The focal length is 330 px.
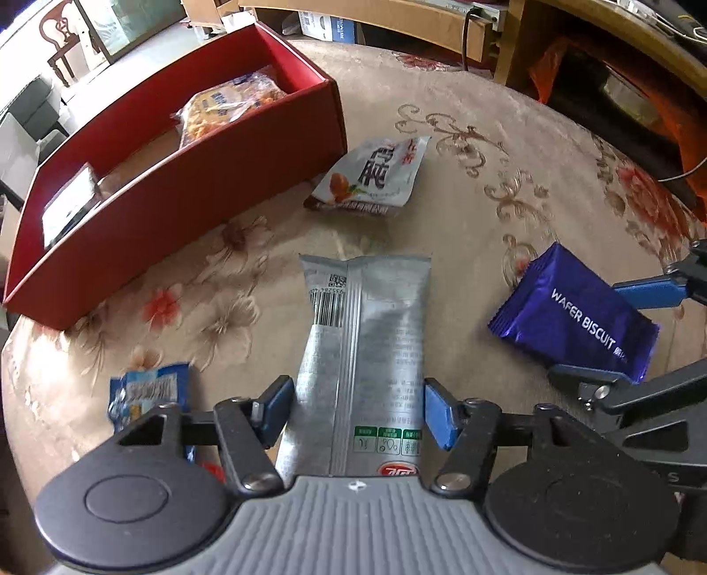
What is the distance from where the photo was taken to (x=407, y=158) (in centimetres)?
18.8

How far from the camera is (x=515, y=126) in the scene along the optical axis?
21.5cm

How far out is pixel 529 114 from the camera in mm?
220

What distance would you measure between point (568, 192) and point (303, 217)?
0.188m

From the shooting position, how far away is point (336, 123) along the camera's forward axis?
0.581 feet

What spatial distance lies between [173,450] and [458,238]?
17.5 centimetres

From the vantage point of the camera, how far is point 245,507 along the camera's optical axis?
0.052 meters

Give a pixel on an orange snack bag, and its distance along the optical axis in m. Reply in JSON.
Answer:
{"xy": [230, 106], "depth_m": 0.194}

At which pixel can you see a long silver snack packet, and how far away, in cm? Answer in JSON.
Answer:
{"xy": [367, 319], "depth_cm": 15.0}

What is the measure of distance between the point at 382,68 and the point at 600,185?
0.727 feet

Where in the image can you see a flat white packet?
(66, 212)

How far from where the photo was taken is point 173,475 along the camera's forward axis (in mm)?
55

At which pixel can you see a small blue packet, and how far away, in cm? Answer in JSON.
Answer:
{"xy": [150, 394], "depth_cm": 15.7}

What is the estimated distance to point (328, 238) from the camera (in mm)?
192

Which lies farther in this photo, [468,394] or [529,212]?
[529,212]

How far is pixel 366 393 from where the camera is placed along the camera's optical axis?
0.450 ft

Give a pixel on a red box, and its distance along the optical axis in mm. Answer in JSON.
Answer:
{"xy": [177, 186], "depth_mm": 159}

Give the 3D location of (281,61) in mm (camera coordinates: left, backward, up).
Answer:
(60, -205, 198)

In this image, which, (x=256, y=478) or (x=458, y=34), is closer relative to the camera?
(x=256, y=478)

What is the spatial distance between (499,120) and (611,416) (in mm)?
232

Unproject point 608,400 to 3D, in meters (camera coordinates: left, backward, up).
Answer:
(-0.096, -0.094, -0.035)

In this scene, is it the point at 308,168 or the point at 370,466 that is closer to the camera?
the point at 370,466
